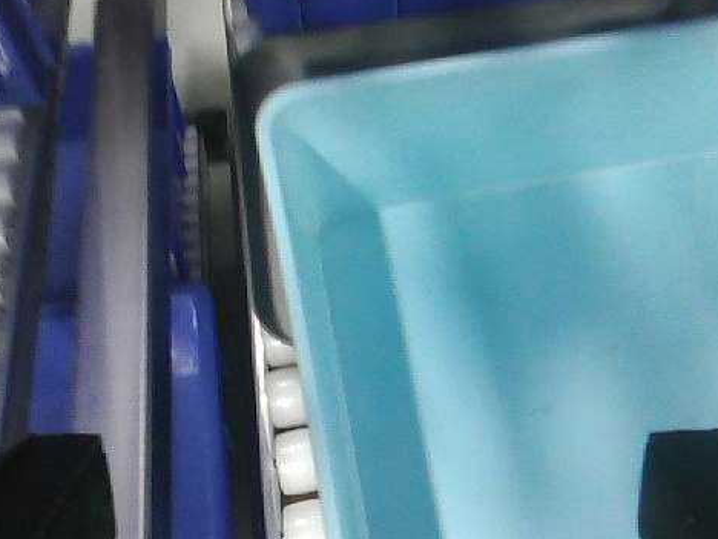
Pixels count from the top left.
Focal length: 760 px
From this vantage point, how far off is the pale blue bin located at (585,314) in inches?
Answer:
12.3 inches
From this vantage point, how far off is the point at (576,513) in inches?
Answer:
11.4 inches
From this vantage point, how far off is the point at (557,496) in inches?
Answer:
11.5 inches
From this vantage point, how far off is the point at (569,332) in inches?
Answer:
12.2 inches
From this vantage point, how far off is the point at (333,138) in inches?
Answer:
11.2 inches
From this vantage point, how far off is the point at (352,364) in inches?
Answer:
12.4 inches
distance from the point at (387,352) to the pale blue bin located at (585,314) in inches?
Answer:
3.3 inches
